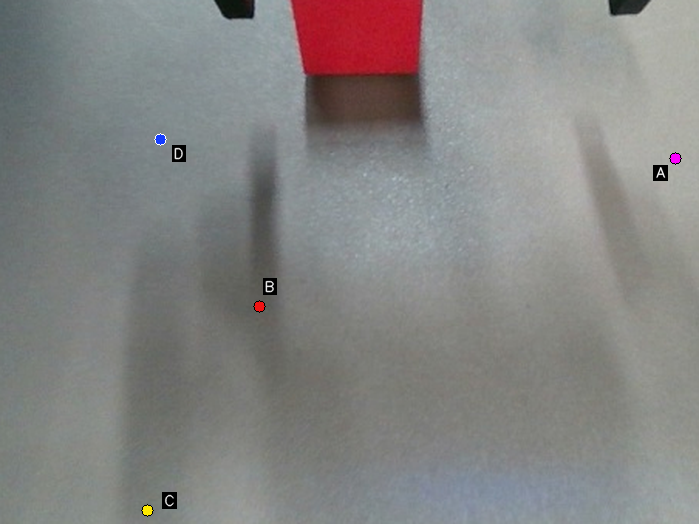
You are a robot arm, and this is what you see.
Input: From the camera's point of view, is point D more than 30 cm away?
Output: no
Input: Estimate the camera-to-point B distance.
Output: roughly 15.5 cm
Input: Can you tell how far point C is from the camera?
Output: roughly 13.9 cm
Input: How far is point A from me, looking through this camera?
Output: roughly 16.1 cm
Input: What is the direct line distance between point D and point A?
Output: roughly 14.8 cm
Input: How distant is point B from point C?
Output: roughly 5.2 cm
